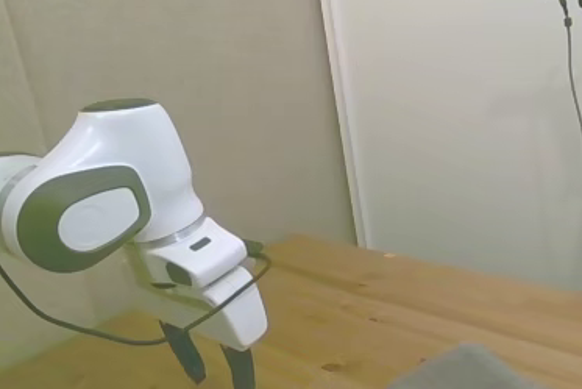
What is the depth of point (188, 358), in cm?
71.7
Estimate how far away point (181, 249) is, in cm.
59.7
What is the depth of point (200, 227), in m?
0.62
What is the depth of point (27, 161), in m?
0.57
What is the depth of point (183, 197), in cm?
60.5
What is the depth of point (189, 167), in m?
0.61
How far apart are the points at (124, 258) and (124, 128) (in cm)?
19.6
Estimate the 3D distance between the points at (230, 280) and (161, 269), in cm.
6.8
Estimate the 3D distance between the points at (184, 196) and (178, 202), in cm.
1.0
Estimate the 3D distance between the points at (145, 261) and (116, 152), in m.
0.12
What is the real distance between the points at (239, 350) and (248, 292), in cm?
8.4
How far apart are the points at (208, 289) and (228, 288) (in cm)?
1.9
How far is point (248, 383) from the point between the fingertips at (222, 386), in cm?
5.4
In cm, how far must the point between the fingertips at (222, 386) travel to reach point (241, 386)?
5.7
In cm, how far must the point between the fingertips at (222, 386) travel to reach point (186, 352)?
5.8
